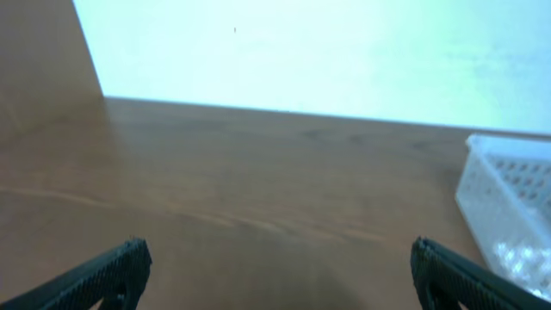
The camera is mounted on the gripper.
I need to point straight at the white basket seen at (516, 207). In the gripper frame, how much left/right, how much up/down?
21.1 cm to the right / 7.5 cm down
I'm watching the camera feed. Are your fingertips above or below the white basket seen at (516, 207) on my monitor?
below
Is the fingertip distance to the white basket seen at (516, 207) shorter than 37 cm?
yes
